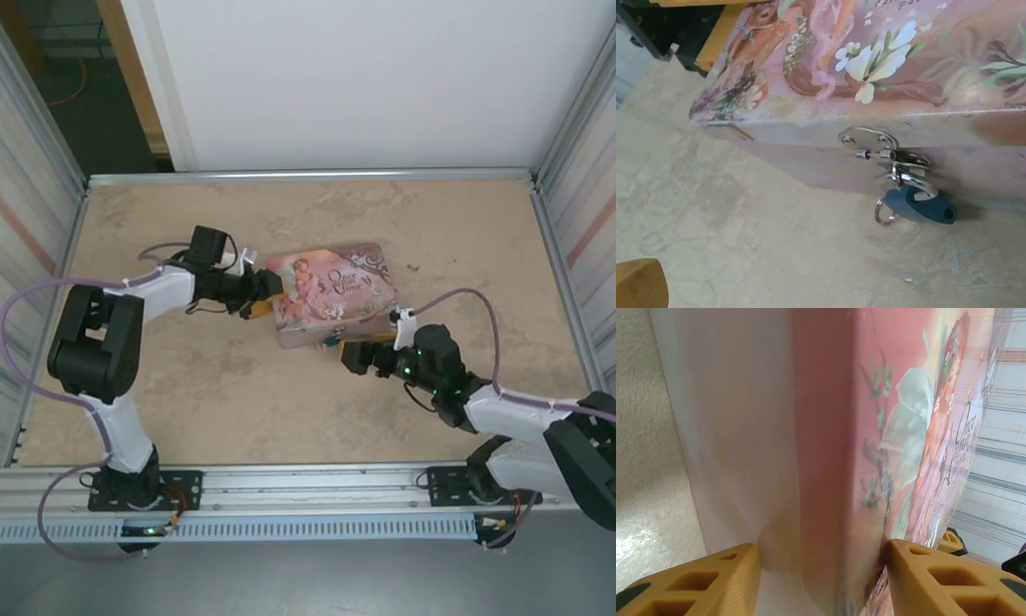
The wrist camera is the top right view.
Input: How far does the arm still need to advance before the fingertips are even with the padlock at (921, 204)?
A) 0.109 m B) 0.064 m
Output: B) 0.064 m
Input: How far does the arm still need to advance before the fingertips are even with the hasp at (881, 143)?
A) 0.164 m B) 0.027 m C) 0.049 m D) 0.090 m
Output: C) 0.049 m
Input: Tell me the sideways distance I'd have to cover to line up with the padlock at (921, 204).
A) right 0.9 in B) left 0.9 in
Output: A) right 0.9 in
